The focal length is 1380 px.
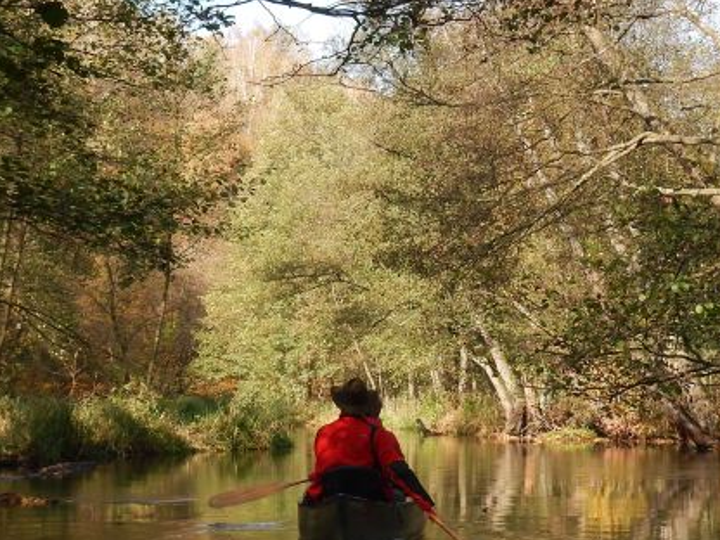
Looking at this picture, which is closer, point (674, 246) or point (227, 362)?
point (674, 246)

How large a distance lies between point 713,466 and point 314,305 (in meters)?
16.3

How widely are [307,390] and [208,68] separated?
1003 inches

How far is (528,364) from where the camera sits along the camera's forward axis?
14452 millimetres

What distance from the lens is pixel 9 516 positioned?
14.9 metres

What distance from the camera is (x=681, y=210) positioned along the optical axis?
14.0 metres

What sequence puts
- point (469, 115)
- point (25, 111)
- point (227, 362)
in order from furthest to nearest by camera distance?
point (227, 362) → point (469, 115) → point (25, 111)

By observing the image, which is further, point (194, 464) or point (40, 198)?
point (194, 464)

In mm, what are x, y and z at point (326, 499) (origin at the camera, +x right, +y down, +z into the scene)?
(-274, 1868, 11274)

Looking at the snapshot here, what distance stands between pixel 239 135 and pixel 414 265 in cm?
3338

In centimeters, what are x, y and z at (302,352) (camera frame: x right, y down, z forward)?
(-171, 243, 4097)

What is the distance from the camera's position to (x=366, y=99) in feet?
110

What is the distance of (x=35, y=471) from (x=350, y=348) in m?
20.7

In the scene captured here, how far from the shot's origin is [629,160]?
20625mm

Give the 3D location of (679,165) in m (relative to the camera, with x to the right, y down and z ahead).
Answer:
(4.36, -1.43, 18.82)

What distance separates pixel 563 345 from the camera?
46.3 feet

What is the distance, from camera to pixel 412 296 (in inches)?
1330

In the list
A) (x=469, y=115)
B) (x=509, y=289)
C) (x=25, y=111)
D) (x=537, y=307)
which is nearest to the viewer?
(x=25, y=111)

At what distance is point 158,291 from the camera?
154 ft

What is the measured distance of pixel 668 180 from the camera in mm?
17874

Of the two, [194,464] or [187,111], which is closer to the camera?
[194,464]

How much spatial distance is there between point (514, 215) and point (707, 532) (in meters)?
6.03

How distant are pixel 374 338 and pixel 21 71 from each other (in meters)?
32.0
